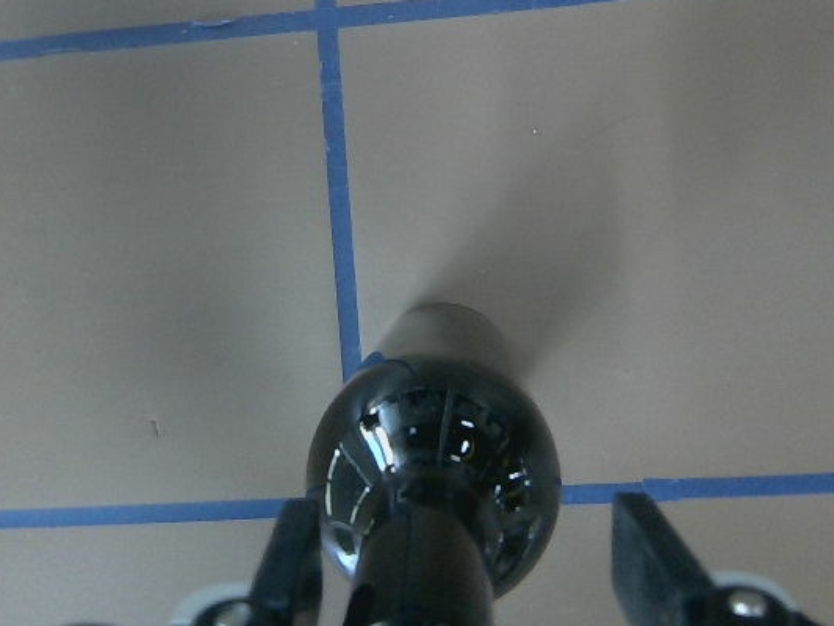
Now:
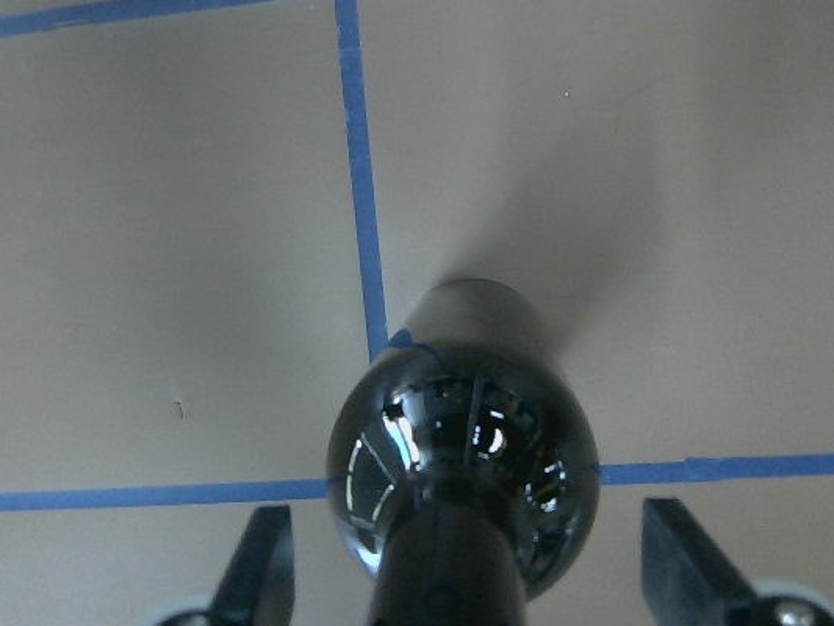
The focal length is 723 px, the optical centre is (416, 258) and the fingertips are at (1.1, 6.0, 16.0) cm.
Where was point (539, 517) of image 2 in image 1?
[505, 518]
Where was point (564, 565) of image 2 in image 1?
[526, 566]
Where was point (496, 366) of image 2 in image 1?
[467, 379]
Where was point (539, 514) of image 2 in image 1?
[506, 515]
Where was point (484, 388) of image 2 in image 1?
[455, 399]
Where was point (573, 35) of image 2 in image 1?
[541, 77]
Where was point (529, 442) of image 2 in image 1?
[497, 449]
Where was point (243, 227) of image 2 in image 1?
[223, 251]
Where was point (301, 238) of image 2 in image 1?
[279, 262]
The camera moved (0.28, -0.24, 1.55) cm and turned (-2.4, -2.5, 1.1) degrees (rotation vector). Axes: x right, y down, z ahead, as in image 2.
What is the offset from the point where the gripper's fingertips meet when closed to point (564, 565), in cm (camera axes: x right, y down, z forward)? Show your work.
Same point in image 1: (526, 566)
Lens distortion: small
Corrected for the turn = (526, 566) rotated by (2.4, 2.5, -1.1) degrees = (562, 531)
Disparity in y = 531 − 565 = -34 px
Pixels from centre = 531 − 258 = 273 px
Depth = (focal length × move down − pixels from centre × move ahead) ÷ disparity = (723 × (-0.24) − 273 × 1.55) ÷ (-34) = (-173.52 − 423.15) ÷ (-34) = -596.67 ÷ (-34) = 17.5 cm
Right of the camera = (x − centre x) × depth ÷ focal length = (564 − 416) × 17.5 ÷ 723 = 3.6 cm
Down from the camera = (y − centre y) × depth ÷ focal length = (565 − 258) × 17.5 ÷ 723 = 7.4 cm
From the fingertips = (right, down, depth) − fingertips = (3.6, 7.4, 17.5) − (1.1, 6.0, 16.0) = (2.5, 1.4, 1.5) cm
Between the fingers? maybe
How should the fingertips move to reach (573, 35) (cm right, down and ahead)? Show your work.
Same point in image 1: (541, 77)
Lens distortion: small
Corrected for the turn = (541, 77) rotated by (2.4, 2.5, -1.1) degrees = (572, 40)
Disparity in y = 40 − 35 = 5 px, too small to triangulate
Estimated depth ≈ 31.9 cm
Right of the camera = (x − centre x) × depth ÷ focal length = (573 − 416) × 31.9 ÷ 723 = 6.9 cm
Down from the camera = (y − centre y) × depth ÷ focal length = (35 − 258) × 31.9 ÷ 723 = -9.8 cm
From the fingertips = (right, down, depth) − fingertips = (6.9, -9.8, 31.9) − (1.1, 6.0, 16.0) = (5.8, -15.8, 15.9) cm
Between the fingers? no
